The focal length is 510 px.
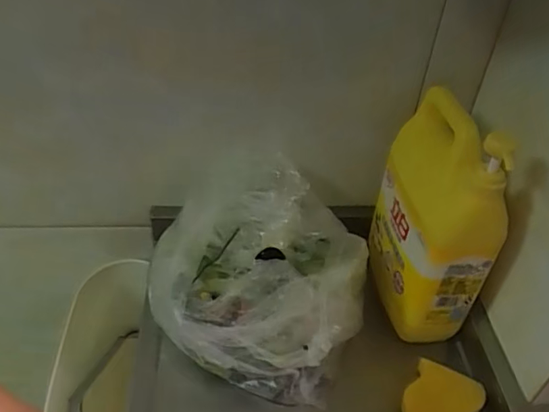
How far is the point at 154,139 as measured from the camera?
0.669 metres

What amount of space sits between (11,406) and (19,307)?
572 mm

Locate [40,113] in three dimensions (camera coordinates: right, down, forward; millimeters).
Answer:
(-278, -110, 601)

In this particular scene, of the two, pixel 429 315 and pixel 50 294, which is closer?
pixel 429 315

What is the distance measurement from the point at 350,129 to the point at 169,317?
1.100ft

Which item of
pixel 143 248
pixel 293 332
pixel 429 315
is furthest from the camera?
pixel 143 248

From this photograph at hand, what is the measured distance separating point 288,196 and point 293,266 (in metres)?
0.076

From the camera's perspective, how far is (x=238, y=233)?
599 millimetres

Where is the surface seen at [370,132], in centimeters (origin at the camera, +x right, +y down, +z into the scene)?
(12.7, -9.7, 67.3)

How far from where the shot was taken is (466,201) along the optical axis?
48.4 centimetres

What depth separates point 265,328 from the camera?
51.2 centimetres

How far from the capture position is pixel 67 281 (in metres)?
0.785

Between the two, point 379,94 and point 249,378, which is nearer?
point 249,378

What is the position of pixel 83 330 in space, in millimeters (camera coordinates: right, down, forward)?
(-311, 203, 824)

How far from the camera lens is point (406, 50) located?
1.891ft

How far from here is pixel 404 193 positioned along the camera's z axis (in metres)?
0.561

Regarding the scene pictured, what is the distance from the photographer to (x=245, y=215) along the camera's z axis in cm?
59.8

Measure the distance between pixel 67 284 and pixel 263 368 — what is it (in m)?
0.414

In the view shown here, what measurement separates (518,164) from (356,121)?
8.22 inches

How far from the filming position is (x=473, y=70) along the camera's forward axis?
589 mm

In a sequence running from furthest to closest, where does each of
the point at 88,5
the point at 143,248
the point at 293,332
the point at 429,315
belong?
the point at 143,248, the point at 429,315, the point at 293,332, the point at 88,5

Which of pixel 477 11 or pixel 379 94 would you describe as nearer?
pixel 477 11

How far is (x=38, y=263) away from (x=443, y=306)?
58.0cm
